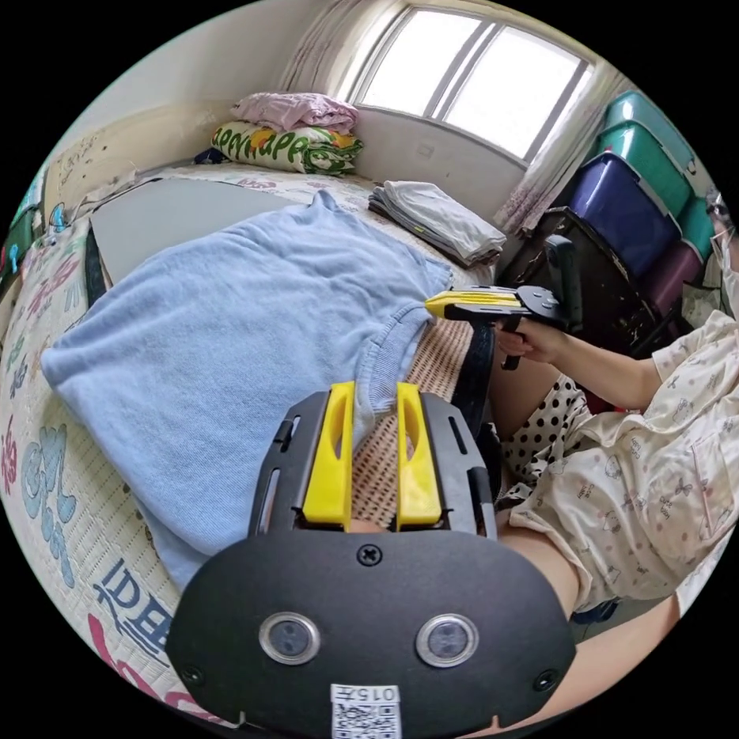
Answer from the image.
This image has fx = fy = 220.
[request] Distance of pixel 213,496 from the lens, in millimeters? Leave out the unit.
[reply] 166
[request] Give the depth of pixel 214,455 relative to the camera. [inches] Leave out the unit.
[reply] 7.6
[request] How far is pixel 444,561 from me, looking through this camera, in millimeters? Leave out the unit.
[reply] 43
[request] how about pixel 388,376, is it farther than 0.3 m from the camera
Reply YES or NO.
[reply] YES
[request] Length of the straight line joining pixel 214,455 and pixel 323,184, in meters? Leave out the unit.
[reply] 1.886
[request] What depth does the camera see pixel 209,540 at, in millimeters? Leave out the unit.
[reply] 136
